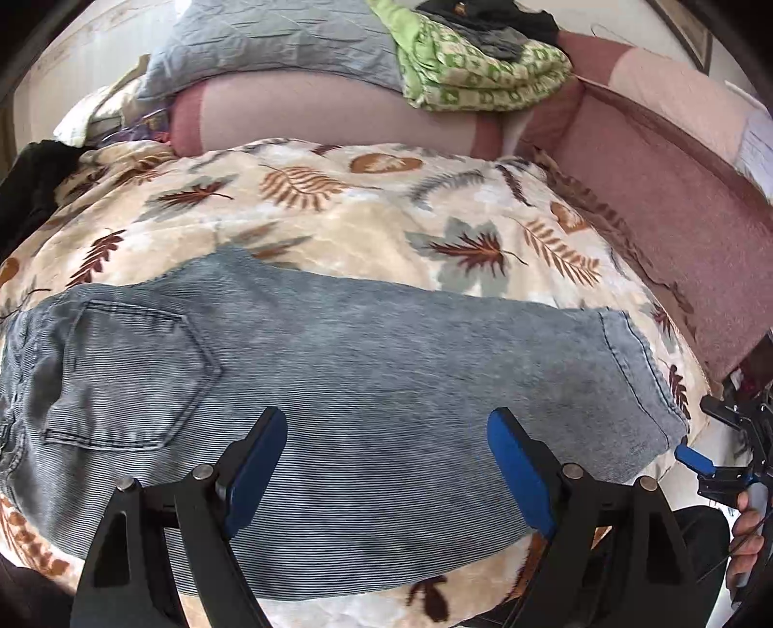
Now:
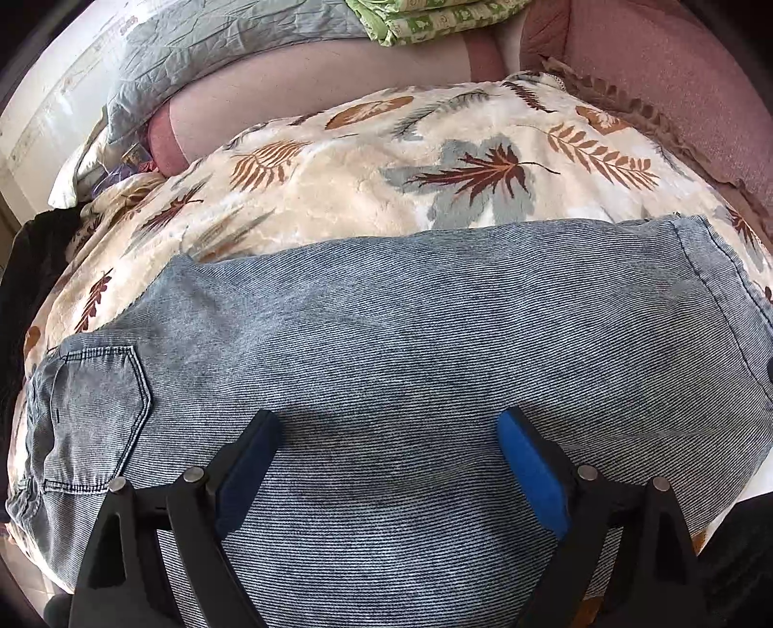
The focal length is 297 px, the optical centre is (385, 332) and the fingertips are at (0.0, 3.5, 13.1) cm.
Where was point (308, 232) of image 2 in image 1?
[347, 265]
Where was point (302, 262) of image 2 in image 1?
[359, 291]
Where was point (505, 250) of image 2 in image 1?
[491, 313]
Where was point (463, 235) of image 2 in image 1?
[466, 299]
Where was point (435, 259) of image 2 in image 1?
[451, 311]
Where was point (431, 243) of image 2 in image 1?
[449, 301]
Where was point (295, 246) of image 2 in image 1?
[337, 274]
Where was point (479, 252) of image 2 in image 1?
[477, 311]
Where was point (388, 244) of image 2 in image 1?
[423, 296]
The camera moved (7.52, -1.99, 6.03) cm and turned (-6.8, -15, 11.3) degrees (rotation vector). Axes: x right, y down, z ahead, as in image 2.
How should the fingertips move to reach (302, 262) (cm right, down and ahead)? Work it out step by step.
Match in image 1: (359, 291)
Lens distortion: small
Without the rotation = (359, 291) rotated by (6.8, 15, -11.3) degrees = (426, 252)
Disparity in x = 426 − 302 = 124 px
Pixels from centre = 426 − 385 = 41 px
Depth = (focal length × move right − pixels from centre × move ahead) ÷ disparity = (297 × 7.52 − 41 × 6.03) ÷ 124 = (2233.44 − 247.23) ÷ 124 = 1986.21 ÷ 124 = 16.0 cm
Right of the camera ≈ -4.7 cm
Down from the camera ≈ -3.9 cm
Offset = (right, down, depth) − fingertips = (-4.7, -3.9, 16.0) − (0.0, 3.5, 13.1) = (-4.7, -7.4, 2.9) cm
Between the fingers? no
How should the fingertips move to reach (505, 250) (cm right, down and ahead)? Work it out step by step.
Match in image 1: (491, 313)
Lens distortion: small
Without the rotation = (491, 313) rotated by (6.8, 15, -11.3) degrees = (582, 239)
Disparity in x = 582 − 505 = 77 px
Pixels from centre = 582 − 385 = 197 px
Depth = (focal length × move right − pixels from centre × move ahead) ÷ disparity = (297 × 7.52 − 197 × 6.03) ÷ 77 = (2233.44 − 1187.91) ÷ 77 = 1045.53 ÷ 77 = 13.6 cm
Right of the camera ≈ 6.0 cm
Down from the camera ≈ -4.0 cm
Offset = (right, down, depth) − fingertips = (6.0, -4.0, 13.6) − (0.0, 3.5, 13.1) = (6.0, -7.5, 0.5) cm
Between the fingers? no
